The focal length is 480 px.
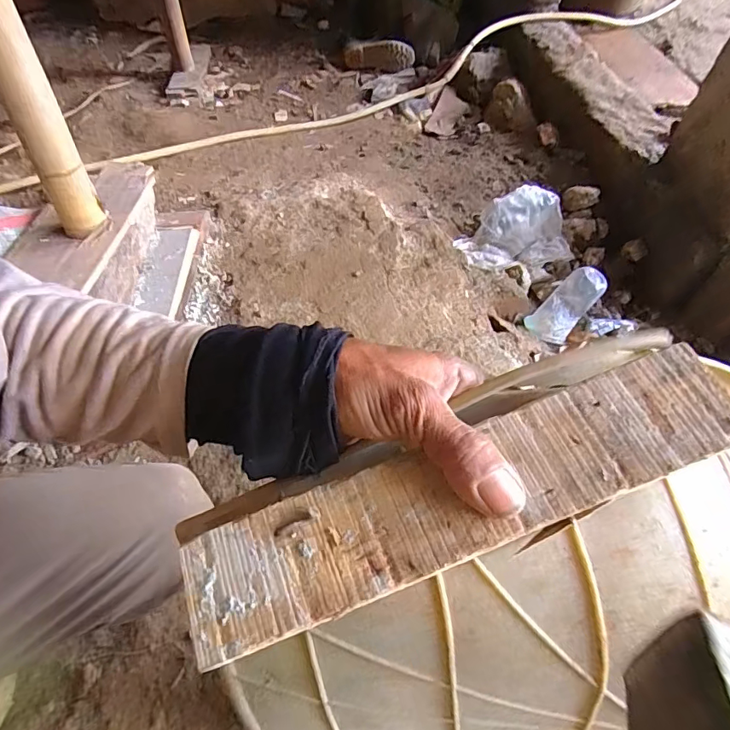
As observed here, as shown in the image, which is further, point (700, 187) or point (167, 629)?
point (700, 187)

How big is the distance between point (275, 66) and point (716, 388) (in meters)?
2.243

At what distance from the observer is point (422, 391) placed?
8.31 inches

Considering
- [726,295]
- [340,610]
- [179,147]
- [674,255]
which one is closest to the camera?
[340,610]

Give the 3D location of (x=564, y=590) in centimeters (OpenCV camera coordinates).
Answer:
(9.7, 10.9, 23.0)

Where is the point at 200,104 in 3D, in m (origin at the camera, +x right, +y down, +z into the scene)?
(-0.597, -0.947, 1.731)

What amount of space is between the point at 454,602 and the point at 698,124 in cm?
119.0

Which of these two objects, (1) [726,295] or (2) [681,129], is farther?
(2) [681,129]

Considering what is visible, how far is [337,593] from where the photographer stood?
7.84 inches

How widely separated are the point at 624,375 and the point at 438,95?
1827 mm

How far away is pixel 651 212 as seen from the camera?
1.089 m

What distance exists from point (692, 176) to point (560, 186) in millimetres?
343

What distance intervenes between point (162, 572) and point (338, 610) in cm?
30.5

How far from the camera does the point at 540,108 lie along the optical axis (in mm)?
1528

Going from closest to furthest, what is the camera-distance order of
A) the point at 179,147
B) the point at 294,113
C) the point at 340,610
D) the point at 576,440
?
the point at 340,610
the point at 576,440
the point at 179,147
the point at 294,113

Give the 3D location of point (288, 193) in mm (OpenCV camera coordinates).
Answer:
(-184, -414, 1147)

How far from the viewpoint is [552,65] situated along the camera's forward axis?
161.3cm

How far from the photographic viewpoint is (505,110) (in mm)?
1611

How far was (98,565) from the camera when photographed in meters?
0.405

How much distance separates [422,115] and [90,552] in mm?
1718

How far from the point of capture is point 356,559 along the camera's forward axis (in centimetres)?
20.4

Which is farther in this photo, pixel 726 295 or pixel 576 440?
pixel 726 295

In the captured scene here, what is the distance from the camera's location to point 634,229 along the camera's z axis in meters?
1.110
